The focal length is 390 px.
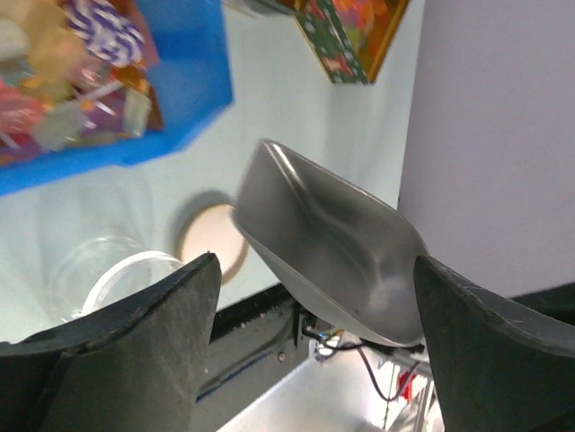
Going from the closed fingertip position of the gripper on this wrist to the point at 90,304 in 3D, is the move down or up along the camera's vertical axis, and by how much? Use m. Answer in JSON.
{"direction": "down", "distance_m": 0.048}

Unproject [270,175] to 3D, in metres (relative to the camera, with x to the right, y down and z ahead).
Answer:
(-0.008, -0.020, 0.193)

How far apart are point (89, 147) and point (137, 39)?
0.066 m

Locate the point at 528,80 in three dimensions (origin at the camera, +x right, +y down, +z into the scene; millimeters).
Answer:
(422, -237, 637)

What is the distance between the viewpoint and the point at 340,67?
1.527ft

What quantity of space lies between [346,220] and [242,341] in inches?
11.36

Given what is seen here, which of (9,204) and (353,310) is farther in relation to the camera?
(9,204)

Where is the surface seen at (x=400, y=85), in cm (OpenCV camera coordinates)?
(19.6, -22.4, 65.2)

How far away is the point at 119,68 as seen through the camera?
0.229m

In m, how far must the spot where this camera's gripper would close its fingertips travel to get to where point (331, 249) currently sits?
0.067

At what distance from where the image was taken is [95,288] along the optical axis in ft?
0.977

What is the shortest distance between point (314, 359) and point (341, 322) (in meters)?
0.450

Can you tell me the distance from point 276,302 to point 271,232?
0.324 meters

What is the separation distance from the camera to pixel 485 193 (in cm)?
71.7

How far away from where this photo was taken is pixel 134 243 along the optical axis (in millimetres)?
324

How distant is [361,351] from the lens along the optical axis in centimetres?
74.5

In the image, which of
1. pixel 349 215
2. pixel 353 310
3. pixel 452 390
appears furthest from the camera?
pixel 349 215

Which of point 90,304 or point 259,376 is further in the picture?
point 259,376

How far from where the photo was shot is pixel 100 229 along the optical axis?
11.79 inches

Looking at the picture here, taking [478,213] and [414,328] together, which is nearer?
[414,328]

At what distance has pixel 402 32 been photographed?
0.618 m

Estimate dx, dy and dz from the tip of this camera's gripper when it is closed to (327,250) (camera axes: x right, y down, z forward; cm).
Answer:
(1.2, 0.1, 6.3)

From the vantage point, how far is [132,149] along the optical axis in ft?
0.806

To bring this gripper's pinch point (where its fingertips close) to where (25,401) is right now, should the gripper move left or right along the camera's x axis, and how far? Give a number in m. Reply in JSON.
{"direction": "left", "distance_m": 0.048}

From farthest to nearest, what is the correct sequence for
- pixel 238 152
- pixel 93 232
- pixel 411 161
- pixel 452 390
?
1. pixel 411 161
2. pixel 238 152
3. pixel 93 232
4. pixel 452 390

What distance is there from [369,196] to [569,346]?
0.161 meters

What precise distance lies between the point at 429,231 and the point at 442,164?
146 mm
